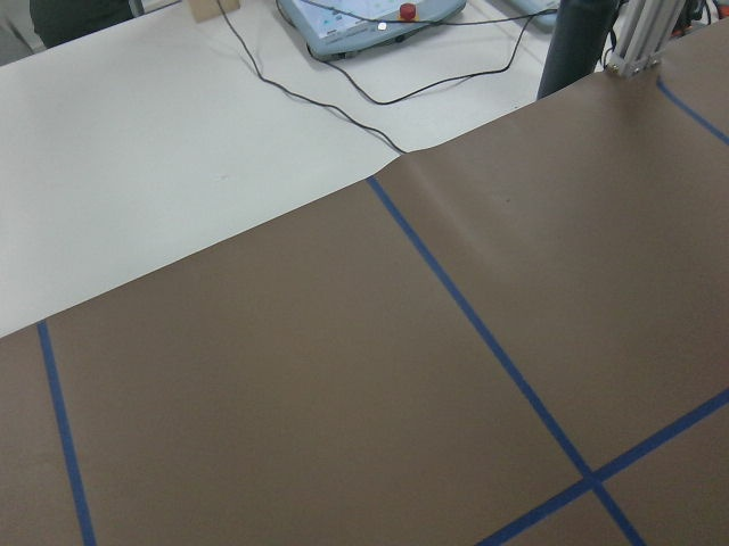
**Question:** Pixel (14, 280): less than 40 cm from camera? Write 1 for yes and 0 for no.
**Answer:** 0

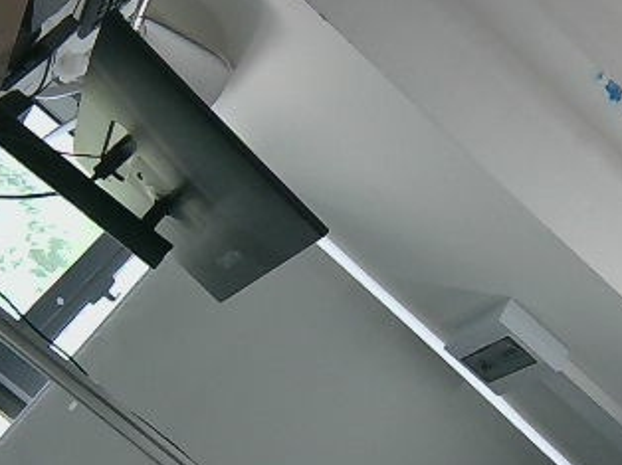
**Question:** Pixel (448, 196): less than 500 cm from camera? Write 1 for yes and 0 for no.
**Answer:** 1

